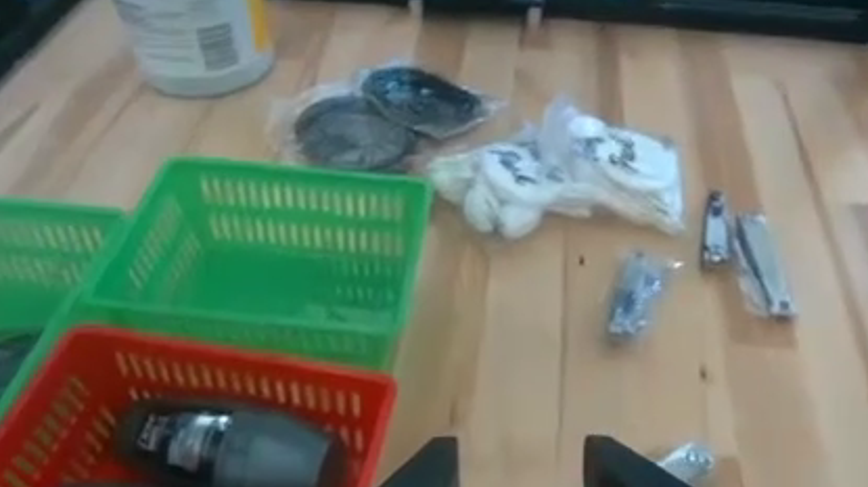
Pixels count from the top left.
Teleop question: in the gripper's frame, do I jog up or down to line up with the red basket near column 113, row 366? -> Move the gripper down.
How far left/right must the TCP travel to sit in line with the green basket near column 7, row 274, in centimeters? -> Probably 27.3 cm to the left.
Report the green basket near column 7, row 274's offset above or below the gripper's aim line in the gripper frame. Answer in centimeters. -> It's 3.8 cm down.
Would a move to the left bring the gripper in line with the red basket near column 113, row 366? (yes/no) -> yes
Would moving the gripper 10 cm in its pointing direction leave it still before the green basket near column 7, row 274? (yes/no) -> yes
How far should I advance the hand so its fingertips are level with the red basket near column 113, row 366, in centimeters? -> 19.1 cm ahead.
